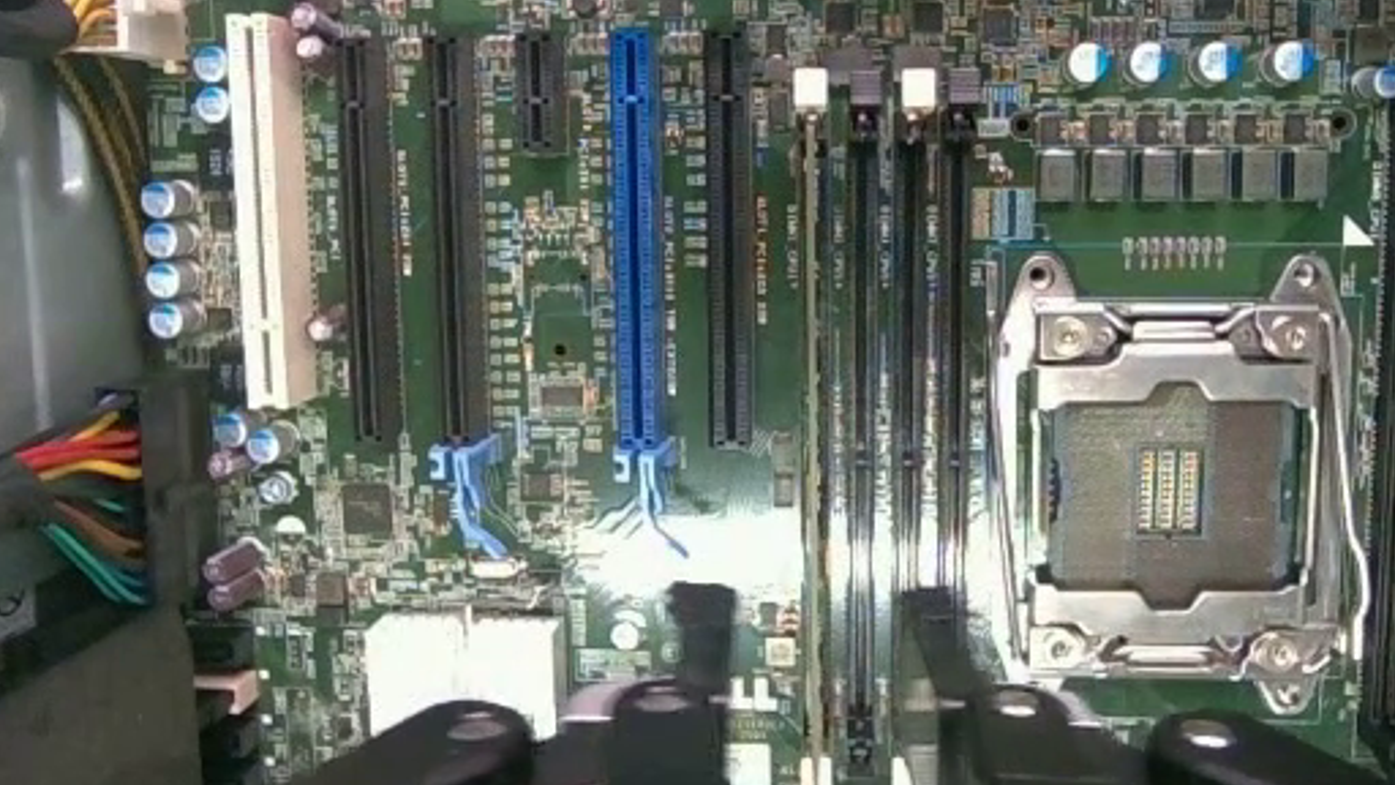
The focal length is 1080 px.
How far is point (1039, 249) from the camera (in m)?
0.234
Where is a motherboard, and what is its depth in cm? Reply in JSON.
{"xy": [807, 216], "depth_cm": 22.0}
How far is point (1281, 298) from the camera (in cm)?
23.0
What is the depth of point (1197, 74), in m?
0.224
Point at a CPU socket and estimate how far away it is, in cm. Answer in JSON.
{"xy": [1170, 434], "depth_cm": 23.3}
